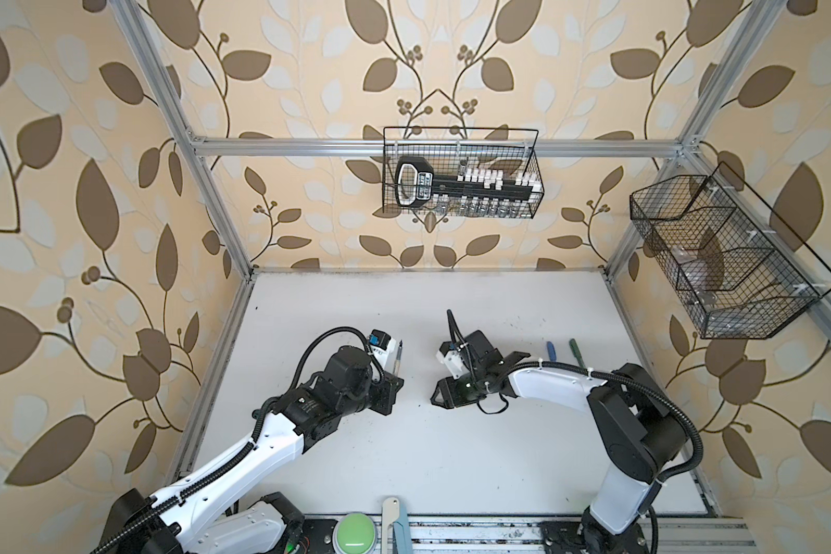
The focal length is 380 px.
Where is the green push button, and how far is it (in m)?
(355, 533), 0.739 m
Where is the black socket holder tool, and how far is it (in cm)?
(416, 185), 85.3 cm
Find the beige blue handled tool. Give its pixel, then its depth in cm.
(390, 506), 76.1 cm
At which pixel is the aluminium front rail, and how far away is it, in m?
(455, 543), 0.758 m
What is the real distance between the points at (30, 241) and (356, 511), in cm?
72.0
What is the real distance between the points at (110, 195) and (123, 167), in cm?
6.7
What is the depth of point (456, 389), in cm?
83.0
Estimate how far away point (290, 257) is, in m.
1.230
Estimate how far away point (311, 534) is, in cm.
75.2
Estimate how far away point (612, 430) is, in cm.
48.6
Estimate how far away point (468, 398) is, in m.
0.817
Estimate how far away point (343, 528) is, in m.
0.745
